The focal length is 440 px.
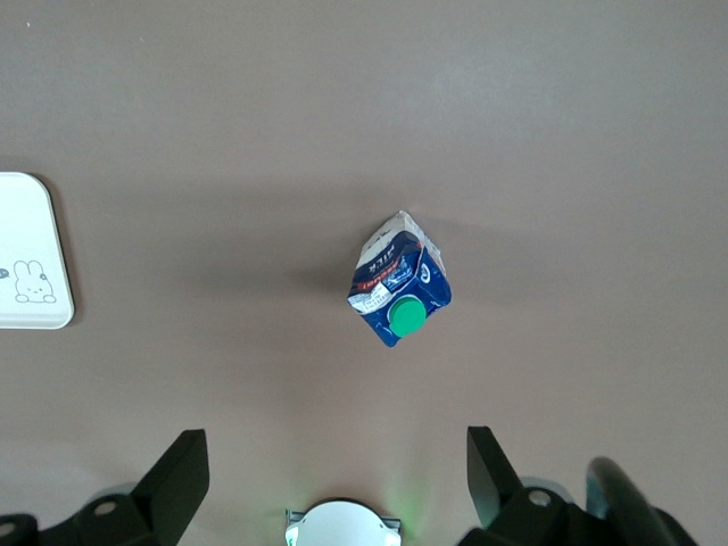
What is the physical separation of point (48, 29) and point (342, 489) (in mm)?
742

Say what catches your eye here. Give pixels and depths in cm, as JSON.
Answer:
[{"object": "milk", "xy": [398, 295], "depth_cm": 38.3}, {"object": "tray", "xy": [29, 250], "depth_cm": 59.9}]

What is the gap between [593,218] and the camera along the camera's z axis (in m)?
0.546

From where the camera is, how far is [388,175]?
0.547 meters

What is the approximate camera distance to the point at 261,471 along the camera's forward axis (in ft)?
2.291

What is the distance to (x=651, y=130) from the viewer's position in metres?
0.511

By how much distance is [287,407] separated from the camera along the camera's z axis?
65.8 cm

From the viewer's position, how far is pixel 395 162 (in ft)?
1.774

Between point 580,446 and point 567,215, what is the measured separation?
0.351m

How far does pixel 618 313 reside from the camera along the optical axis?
582mm

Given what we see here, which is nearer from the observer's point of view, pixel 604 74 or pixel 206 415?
pixel 604 74

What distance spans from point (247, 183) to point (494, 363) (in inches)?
16.23

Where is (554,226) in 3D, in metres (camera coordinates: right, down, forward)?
(0.236, -0.060, 0.552)

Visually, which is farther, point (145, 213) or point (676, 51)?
point (145, 213)

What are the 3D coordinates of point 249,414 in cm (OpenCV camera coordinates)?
(-17.8, 21.2, 66.6)

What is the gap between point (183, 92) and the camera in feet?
1.738

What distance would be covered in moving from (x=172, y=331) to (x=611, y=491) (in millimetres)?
627

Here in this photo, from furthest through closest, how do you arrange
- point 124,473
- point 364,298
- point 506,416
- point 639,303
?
point 124,473 > point 506,416 > point 639,303 > point 364,298
